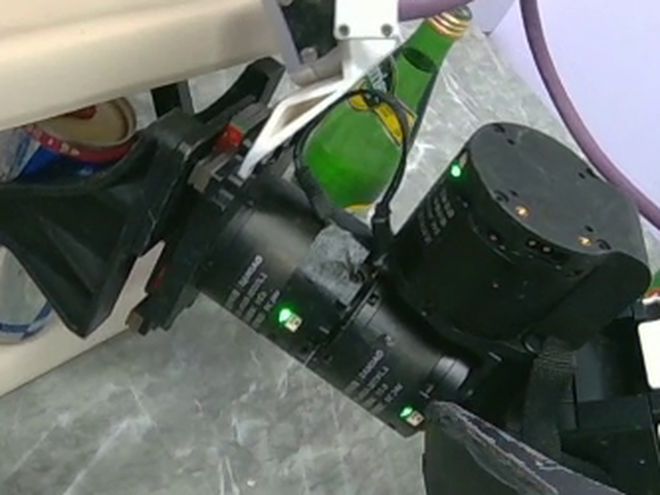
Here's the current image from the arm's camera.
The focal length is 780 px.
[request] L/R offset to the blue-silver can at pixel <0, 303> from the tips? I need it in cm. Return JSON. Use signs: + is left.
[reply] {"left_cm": 10.8}
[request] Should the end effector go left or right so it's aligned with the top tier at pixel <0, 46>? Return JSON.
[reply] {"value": "left"}
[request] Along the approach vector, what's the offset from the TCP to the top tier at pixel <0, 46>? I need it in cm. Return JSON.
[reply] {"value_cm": 12.5}
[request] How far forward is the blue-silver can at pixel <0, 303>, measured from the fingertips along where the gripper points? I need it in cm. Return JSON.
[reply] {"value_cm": 16.8}
